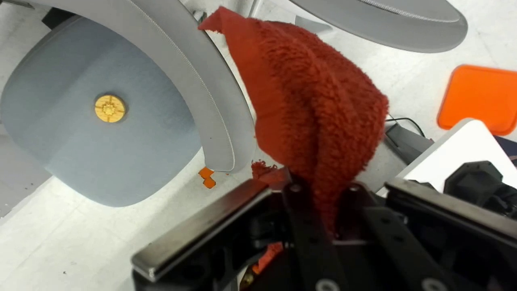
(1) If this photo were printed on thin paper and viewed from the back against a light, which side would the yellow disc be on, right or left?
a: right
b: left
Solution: a
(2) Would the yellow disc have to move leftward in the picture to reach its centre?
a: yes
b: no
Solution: b
